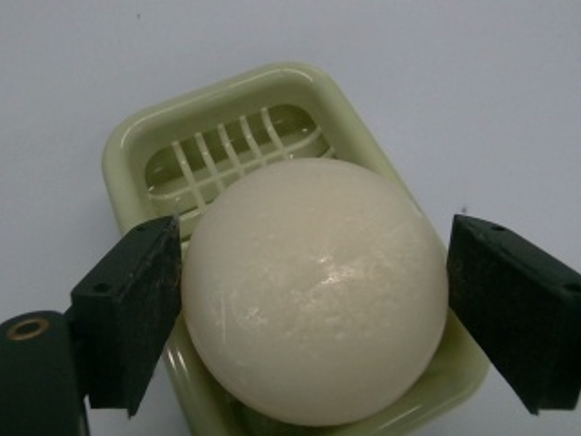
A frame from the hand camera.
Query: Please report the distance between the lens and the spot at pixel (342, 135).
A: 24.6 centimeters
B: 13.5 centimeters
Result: B
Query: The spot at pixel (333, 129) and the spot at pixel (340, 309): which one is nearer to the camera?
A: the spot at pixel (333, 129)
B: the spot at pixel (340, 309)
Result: B
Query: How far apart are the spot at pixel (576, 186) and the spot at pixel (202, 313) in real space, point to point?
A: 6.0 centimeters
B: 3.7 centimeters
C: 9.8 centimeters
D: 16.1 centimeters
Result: D
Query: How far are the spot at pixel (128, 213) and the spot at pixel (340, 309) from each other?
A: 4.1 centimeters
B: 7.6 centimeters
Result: B
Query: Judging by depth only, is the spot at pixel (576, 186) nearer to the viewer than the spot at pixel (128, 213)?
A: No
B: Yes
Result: A
